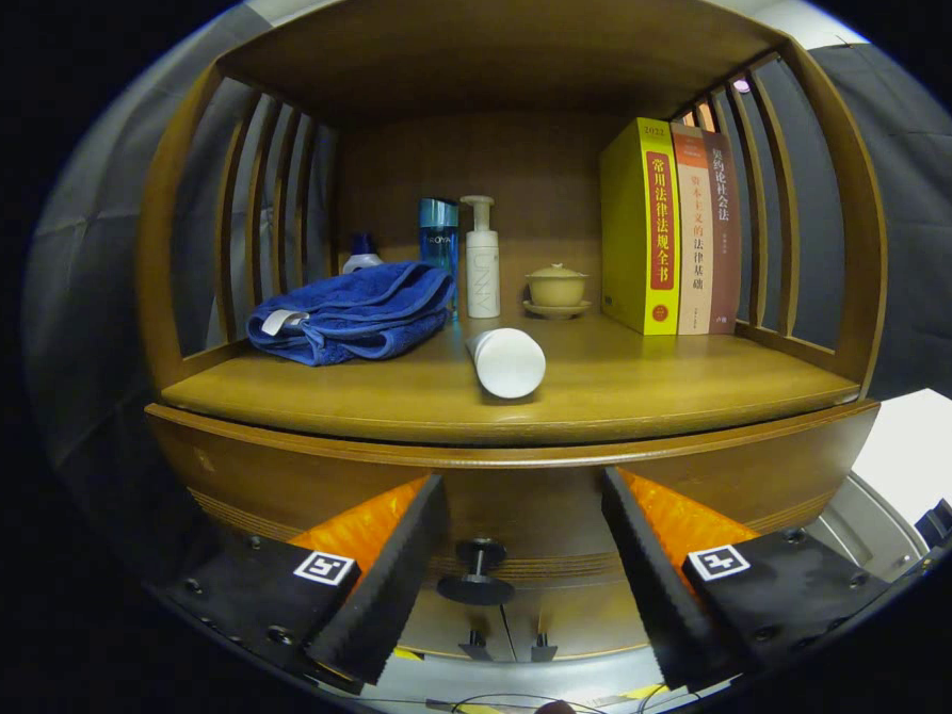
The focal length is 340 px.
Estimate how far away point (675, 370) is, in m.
0.227
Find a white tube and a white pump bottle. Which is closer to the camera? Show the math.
White tube: at (506, 360), depth: about 17.8 cm
White pump bottle: at (481, 258), depth: about 44.2 cm
Comparison: 17.8 < 44.2
Closer to the camera: white tube
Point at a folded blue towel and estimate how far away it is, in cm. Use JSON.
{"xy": [353, 312], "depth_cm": 25.6}
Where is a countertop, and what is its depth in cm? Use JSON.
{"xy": [644, 394], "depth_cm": 18.7}
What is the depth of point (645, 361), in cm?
25.1
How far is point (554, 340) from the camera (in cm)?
32.1
